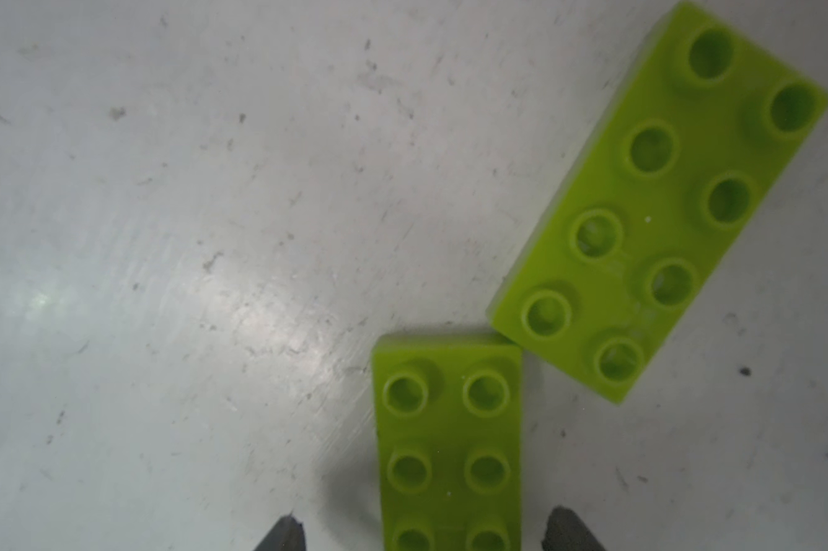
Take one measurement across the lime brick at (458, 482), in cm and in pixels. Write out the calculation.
Real size ≈ 2.9 cm
Edge pixels: (380, 482), (520, 482)
Apparent size = 520 − 380 = 140 px
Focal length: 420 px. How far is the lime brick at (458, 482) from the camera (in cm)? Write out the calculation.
Depth = focal length × real size / apparent size = 420 × 2.9 / 140 = 8.7 cm
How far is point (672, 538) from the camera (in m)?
0.097
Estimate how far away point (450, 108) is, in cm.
8.3
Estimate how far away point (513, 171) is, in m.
0.085
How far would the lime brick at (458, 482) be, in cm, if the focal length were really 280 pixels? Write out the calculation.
Depth = focal length × real size / apparent size = 280 × 2.9 / 140 = 5.8 cm
